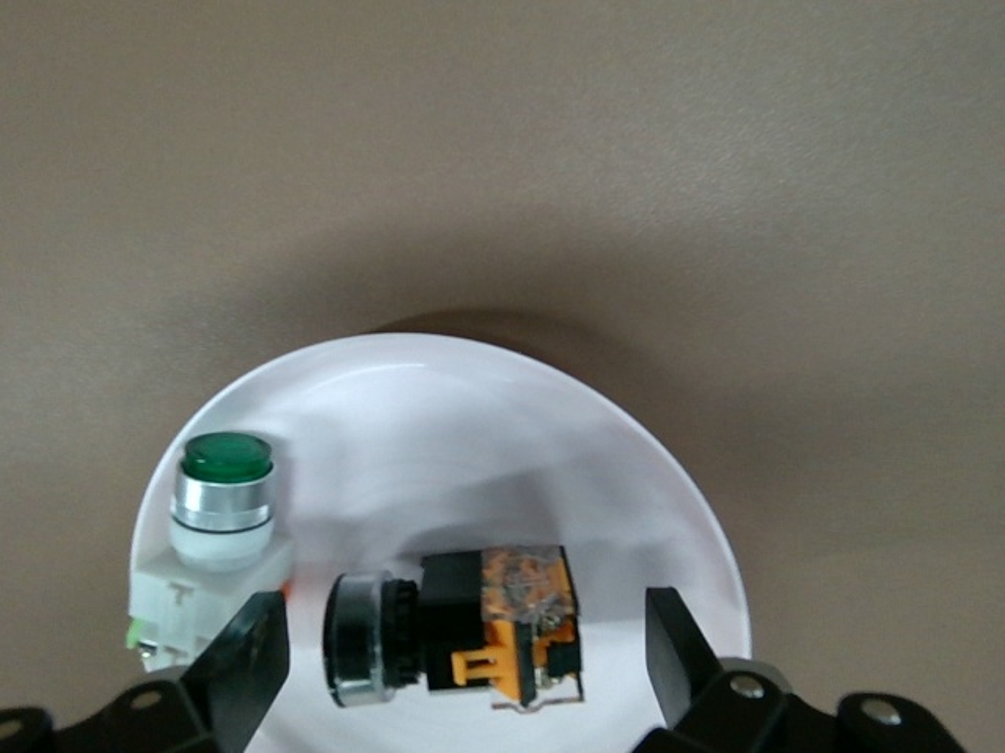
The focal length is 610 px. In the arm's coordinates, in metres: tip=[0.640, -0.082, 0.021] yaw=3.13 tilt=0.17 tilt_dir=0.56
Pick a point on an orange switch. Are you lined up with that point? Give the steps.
Orange switch: at (471, 628)
Spot straight below the gripper: (466, 600)
Error right in the picture: about 0.002 m
Error up in the picture: about -0.004 m
Picture right, in the arm's axes = (cos(yaw), sin(yaw)) = (cos(3.13), sin(3.13)) = (-1.000, 0.012)
Picture up, in the arm's axes = (-sin(yaw), cos(yaw)) = (-0.012, -1.000)
Move = error right * picture right + error up * picture up = 0.002 * (-1.000, 0.012) + (-0.004) * (-0.012, -1.000) = (-0.002, 0.004) m
Target = tip + move = (0.640, -0.082) + (-0.002, 0.004) = (0.638, -0.078) m
Distance to move = sqrt((-0.002)^2 + 0.004^2) = 0.004 m
Lined up (within 0.02 m)? 0.004 < 0.02, so yes
